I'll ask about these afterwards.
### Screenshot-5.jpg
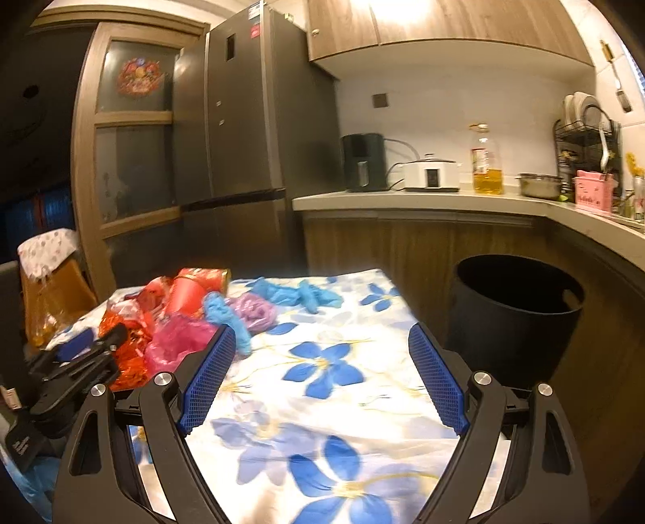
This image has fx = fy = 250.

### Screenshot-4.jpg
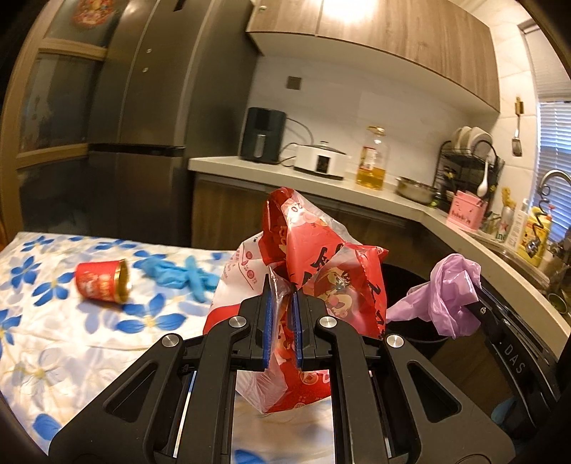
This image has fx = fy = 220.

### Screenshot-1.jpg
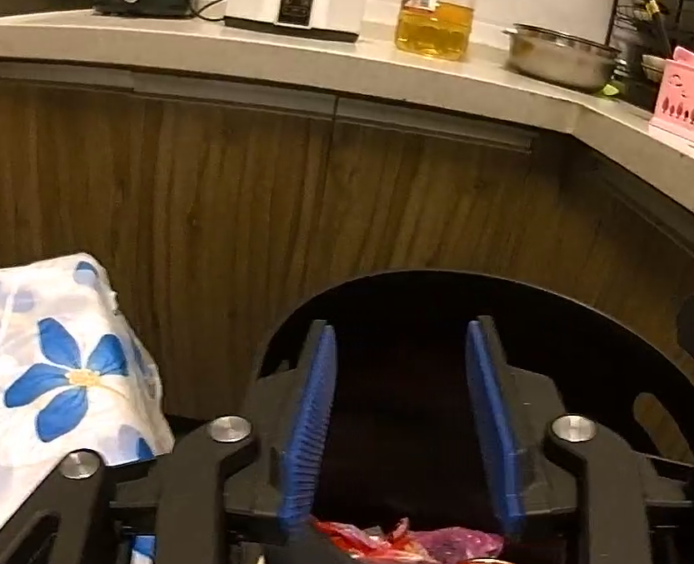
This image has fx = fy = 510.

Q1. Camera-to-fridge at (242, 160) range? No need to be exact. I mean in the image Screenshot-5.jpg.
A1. 36 in

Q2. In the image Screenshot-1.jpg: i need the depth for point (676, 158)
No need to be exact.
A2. 16 in

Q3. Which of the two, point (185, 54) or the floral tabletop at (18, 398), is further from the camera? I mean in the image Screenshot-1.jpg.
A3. point (185, 54)

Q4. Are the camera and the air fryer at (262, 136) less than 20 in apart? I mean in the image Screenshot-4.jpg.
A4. no

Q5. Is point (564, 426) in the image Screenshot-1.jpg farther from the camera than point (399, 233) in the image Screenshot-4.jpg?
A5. no

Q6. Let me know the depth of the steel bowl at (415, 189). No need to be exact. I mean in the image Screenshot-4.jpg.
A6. 40 in

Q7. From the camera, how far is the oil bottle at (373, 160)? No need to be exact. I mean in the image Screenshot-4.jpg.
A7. 40 in

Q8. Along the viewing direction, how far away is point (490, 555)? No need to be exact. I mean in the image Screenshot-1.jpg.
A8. 14 in

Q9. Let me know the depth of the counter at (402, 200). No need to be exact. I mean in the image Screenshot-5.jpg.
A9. 32 in

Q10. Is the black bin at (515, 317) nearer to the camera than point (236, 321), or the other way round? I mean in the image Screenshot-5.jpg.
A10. the black bin at (515, 317)

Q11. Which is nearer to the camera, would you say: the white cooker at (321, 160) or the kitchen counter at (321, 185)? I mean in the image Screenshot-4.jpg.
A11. the kitchen counter

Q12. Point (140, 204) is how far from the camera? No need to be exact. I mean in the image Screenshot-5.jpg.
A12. 43 in

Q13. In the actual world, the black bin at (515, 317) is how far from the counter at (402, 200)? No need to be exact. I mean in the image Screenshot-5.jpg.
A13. 26 in

